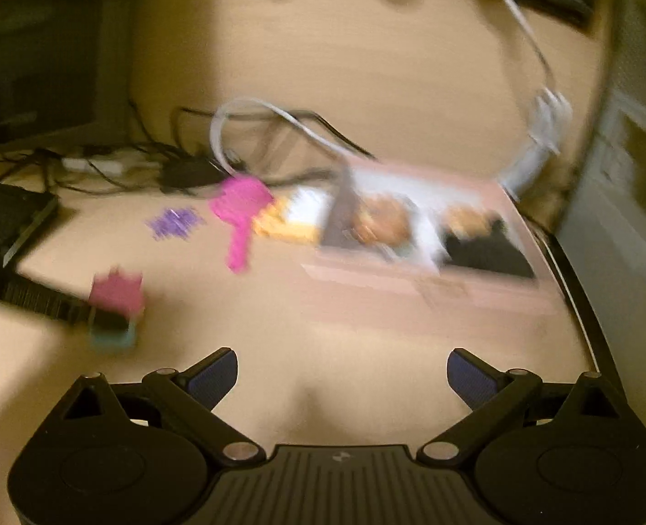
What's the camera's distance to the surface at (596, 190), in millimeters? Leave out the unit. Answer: 269
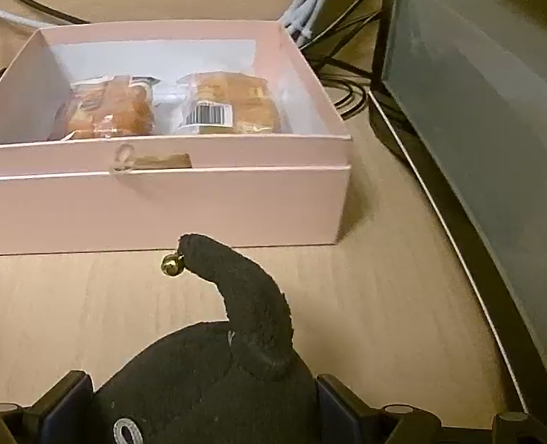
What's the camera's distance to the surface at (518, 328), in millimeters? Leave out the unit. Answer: 211
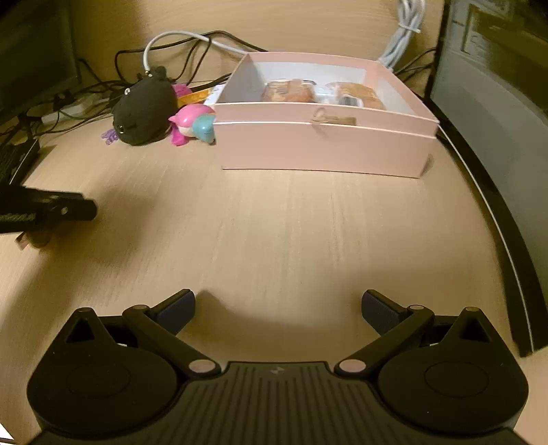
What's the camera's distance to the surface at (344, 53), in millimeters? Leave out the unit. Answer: 344
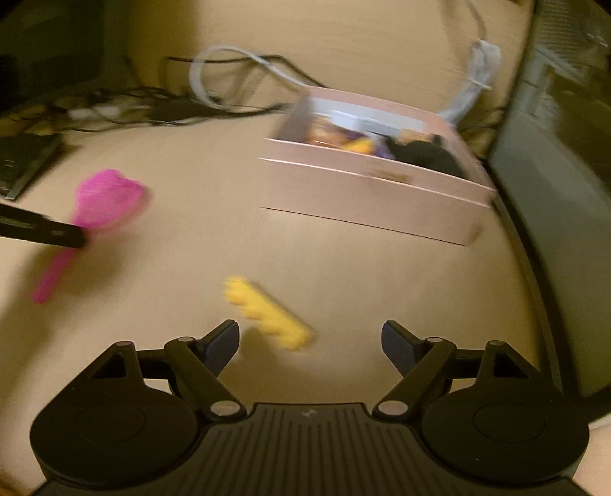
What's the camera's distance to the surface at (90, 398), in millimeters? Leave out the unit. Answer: 44
